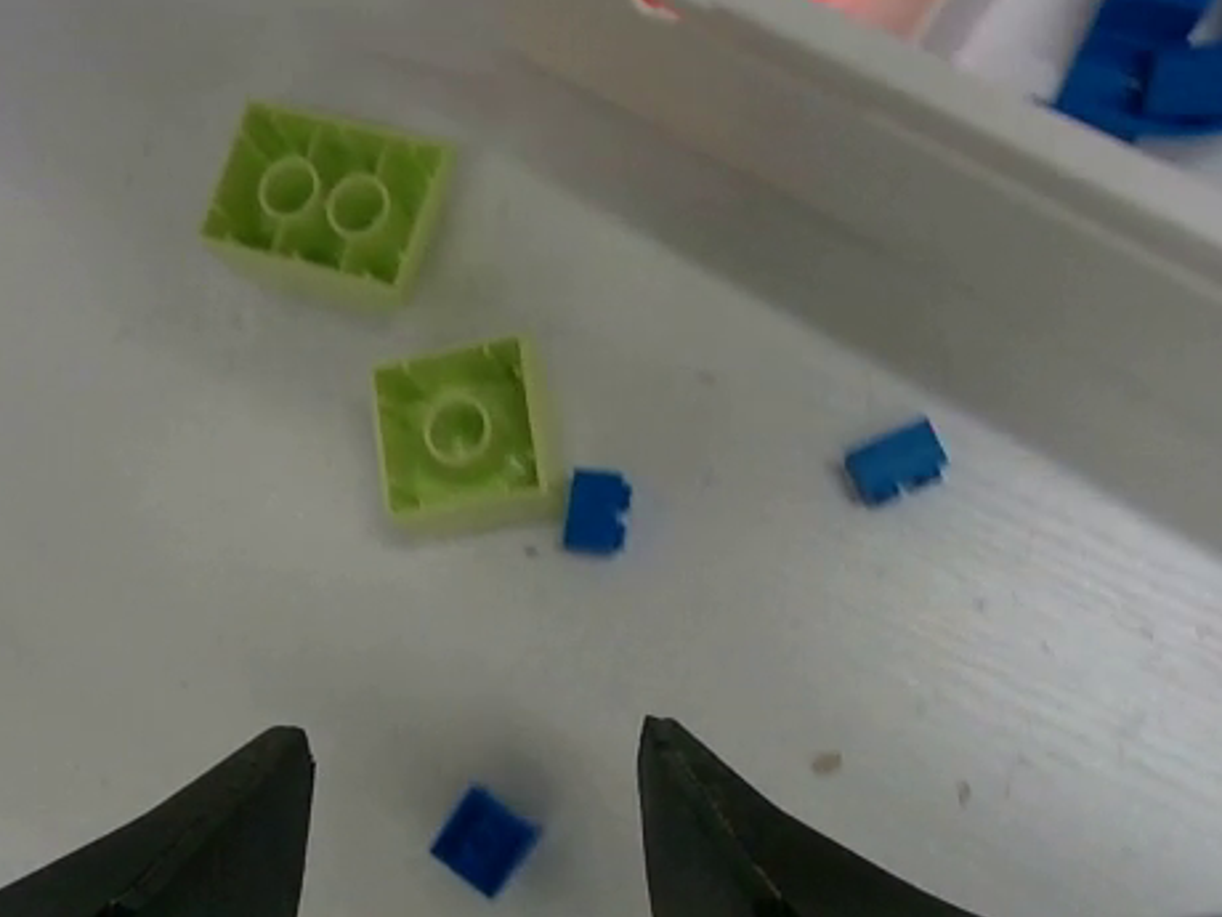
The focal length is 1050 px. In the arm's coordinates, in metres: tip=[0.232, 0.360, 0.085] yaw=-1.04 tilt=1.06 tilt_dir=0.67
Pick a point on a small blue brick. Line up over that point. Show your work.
Small blue brick: pixel (484, 841)
Spot straight below the gripper: (558, 757)
Error right in the image ~ -0.014 m
Error up in the image ~ -0.016 m
Image right, in the arm's axes = (cos(yaw), sin(yaw)) = (cos(-1.04), sin(-1.04)) = (0.506, -0.862)
Image up, in the arm's axes = (-sin(yaw), cos(yaw)) = (0.862, 0.506)
Move = error right * image right + error up * image up = -0.014 * (0.506, -0.862) + (-0.016) * (0.862, 0.506) = (-0.021, 0.004) m
Goal = tip + move = (0.232, 0.360) + (-0.021, 0.004) = (0.211, 0.364) m
Length of the move = sqrt((-0.021)**2 + 0.004**2) = 0.021 m
Lined up already (within 0.02 m)? 0.021 >= 0.02, so no
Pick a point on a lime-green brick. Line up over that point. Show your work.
Lime-green brick: pixel (325, 205)
Spot straight below the gripper: (558, 757)
Error right in the image ~ -0.041 m
Error up in the image ~ 0.111 m
Image right, in the arm's axes = (cos(yaw), sin(yaw)) = (cos(-1.04), sin(-1.04)) = (0.506, -0.862)
Image up, in the arm's axes = (-sin(yaw), cos(yaw)) = (0.862, 0.506)
Move = error right * image right + error up * image up = -0.041 * (0.506, -0.862) + 0.111 * (0.862, 0.506) = (0.075, 0.092) m
Goal = tip + move = (0.232, 0.360) + (0.075, 0.092) = (0.307, 0.452) m
Length of the move = sqrt(0.075**2 + 0.092**2) = 0.119 m
Lined up already (within 0.02 m)? 0.119 >= 0.02, so no
